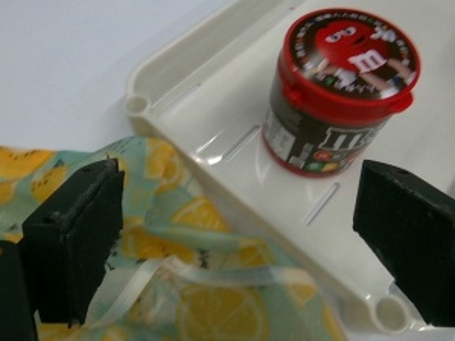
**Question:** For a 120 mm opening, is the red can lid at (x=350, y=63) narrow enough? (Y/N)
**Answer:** Y

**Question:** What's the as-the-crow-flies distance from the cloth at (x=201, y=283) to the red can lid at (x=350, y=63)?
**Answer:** ~123 mm

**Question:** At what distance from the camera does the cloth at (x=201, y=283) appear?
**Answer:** ~156 mm

